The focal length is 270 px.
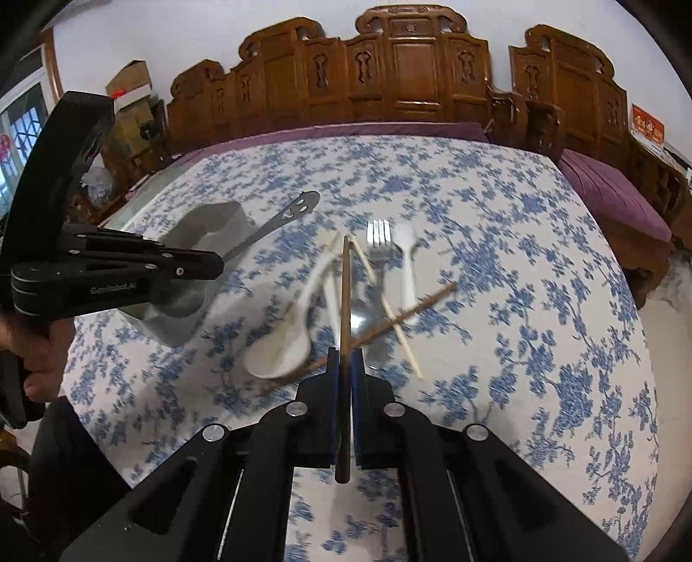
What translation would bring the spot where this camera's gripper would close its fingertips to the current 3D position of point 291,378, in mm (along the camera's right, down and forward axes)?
(-47, 38, 90)

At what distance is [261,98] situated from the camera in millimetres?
1157

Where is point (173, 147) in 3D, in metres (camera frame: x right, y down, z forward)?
(-1.311, -1.108, 1.512)

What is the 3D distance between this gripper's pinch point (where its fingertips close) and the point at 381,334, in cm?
10.9

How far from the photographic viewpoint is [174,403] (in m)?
0.211

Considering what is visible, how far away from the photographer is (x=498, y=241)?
0.943ft

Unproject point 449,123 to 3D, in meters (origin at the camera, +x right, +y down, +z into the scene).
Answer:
(0.464, -0.747, 0.943)

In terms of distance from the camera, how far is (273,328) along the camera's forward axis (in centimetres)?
25.6

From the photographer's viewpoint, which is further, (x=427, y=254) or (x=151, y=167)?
(x=151, y=167)

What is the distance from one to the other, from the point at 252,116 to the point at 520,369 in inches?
65.12

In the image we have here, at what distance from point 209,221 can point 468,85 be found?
1.199 metres

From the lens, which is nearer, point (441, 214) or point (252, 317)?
point (252, 317)

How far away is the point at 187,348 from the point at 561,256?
466 mm

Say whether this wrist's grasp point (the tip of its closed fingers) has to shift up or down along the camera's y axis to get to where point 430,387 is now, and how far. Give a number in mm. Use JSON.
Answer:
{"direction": "down", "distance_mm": 39}

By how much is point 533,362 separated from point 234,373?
0.898ft

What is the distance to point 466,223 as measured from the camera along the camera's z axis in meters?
0.317

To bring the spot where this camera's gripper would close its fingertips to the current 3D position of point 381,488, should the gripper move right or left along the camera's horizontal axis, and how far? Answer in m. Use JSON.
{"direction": "right", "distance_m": 0.025}

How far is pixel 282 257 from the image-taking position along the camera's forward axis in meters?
0.326

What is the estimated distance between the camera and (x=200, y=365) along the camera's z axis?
238 mm

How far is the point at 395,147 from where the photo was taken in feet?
1.705

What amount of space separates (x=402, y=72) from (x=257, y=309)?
1248 millimetres

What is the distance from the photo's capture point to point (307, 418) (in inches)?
3.00

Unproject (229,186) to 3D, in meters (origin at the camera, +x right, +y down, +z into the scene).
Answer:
(-0.258, -0.235, 0.523)

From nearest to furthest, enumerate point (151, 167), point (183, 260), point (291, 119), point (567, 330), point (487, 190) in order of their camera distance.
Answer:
point (183, 260)
point (567, 330)
point (487, 190)
point (291, 119)
point (151, 167)

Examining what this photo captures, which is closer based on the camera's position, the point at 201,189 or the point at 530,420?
the point at 530,420

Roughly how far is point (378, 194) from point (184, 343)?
33.9cm

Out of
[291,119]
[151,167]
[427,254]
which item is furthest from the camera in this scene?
[151,167]
